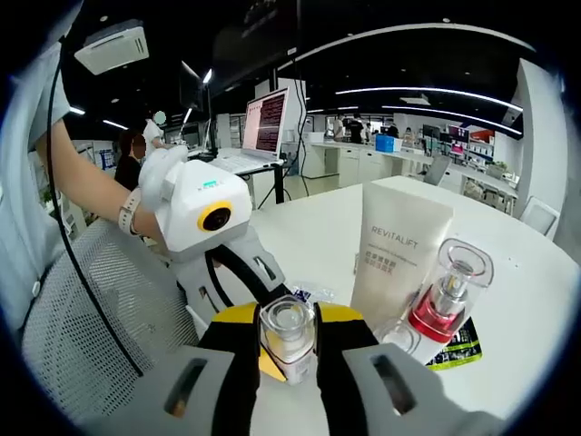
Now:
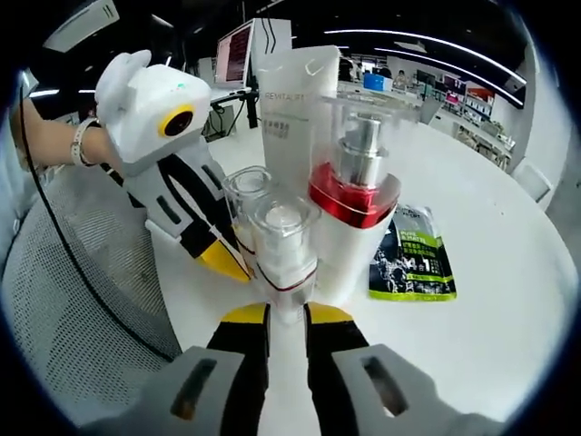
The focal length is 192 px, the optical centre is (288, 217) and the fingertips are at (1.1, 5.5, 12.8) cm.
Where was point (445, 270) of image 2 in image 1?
[472, 336]
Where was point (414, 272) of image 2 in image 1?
[448, 345]
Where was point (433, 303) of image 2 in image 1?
[464, 365]
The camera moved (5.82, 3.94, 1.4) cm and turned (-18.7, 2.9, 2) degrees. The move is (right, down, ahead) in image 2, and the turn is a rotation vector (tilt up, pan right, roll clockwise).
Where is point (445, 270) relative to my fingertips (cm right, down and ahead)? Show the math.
Same point in image 1: (472, 336)
Lens distortion: too large to triangulate
Depth by eye ≈ 16.7 cm
Right of the camera ≈ 19.0 cm
Down from the camera ≈ 6.3 cm
Offset = (right, down, depth) − fingertips = (19.0, 6.3, 16.7) − (1.1, 5.5, 12.8) = (17.9, 0.8, 3.9) cm
Between the fingers? no
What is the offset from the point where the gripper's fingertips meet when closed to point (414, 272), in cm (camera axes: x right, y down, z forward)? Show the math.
Same point in image 1: (448, 345)
Lens distortion: too large to triangulate
Depth by eye ≈ 17.3 cm
Right of the camera ≈ 13.9 cm
Down from the camera ≈ 6.0 cm
Offset = (right, down, depth) − fingertips = (13.9, 6.0, 17.3) − (1.1, 5.5, 12.8) = (12.8, 0.5, 4.5) cm
Between the fingers? no
